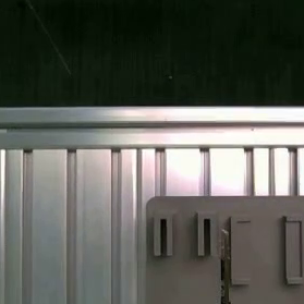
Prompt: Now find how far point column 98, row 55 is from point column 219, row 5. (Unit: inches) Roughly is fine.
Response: Around 14 inches

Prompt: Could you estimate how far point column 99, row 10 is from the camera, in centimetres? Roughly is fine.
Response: Around 122 centimetres

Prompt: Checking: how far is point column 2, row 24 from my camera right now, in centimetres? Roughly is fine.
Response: Around 124 centimetres

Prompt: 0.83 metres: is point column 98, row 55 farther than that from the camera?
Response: Yes

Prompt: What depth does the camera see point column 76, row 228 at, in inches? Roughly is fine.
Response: Around 15 inches

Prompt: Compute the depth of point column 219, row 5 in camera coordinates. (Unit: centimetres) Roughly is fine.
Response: Around 119 centimetres

